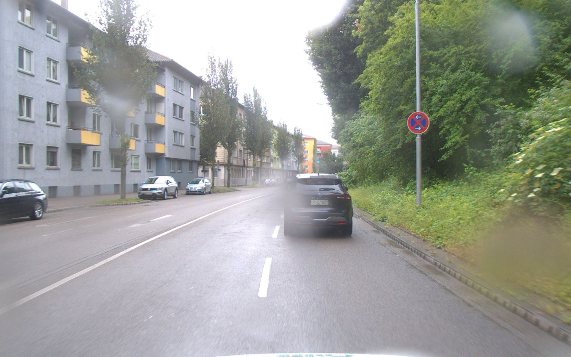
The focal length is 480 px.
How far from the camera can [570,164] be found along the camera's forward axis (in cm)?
830

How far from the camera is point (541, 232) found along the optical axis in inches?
329

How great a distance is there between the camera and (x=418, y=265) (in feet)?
28.9

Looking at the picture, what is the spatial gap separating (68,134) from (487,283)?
31.9m

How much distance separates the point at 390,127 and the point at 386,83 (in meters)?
1.64

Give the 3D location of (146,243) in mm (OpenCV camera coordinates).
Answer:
(-3233, 1465, 10826)

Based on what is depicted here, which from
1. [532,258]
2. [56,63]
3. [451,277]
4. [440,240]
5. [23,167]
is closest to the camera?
[532,258]

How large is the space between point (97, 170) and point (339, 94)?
851 inches

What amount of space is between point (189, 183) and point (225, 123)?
27.5ft

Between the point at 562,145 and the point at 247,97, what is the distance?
68.2 meters

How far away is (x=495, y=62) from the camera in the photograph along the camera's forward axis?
56.9 ft

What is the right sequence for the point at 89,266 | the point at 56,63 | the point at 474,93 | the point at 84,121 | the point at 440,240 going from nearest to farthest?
the point at 89,266 → the point at 440,240 → the point at 474,93 → the point at 56,63 → the point at 84,121

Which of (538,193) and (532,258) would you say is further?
(538,193)

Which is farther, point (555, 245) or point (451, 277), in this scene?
point (451, 277)

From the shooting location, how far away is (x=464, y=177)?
18038 mm

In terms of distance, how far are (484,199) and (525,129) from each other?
3.64 m

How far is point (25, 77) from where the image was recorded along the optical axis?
28.6 m

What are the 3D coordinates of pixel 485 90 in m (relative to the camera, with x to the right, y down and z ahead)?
(7.50, -3.12, 18.44)

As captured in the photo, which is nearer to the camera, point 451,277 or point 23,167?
point 451,277

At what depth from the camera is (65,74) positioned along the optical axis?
107 feet

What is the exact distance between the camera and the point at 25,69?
2870cm

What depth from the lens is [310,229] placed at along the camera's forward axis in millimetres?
11706

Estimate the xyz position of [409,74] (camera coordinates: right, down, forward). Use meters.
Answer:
(4.72, -3.80, 18.96)
